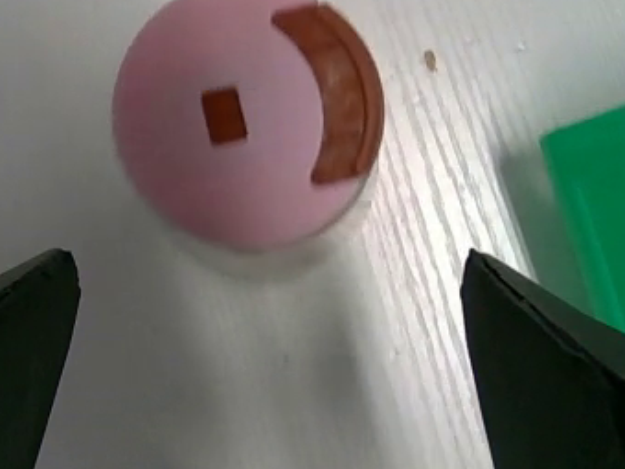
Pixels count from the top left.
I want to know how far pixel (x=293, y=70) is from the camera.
0.119 metres.
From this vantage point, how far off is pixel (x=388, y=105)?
0.227 metres.
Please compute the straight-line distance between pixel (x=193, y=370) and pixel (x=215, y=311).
0.019 metres.
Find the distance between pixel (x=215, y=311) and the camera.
0.225 metres.
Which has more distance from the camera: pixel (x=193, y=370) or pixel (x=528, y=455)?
Pixel (x=193, y=370).
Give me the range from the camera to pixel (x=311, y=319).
0.225 metres.
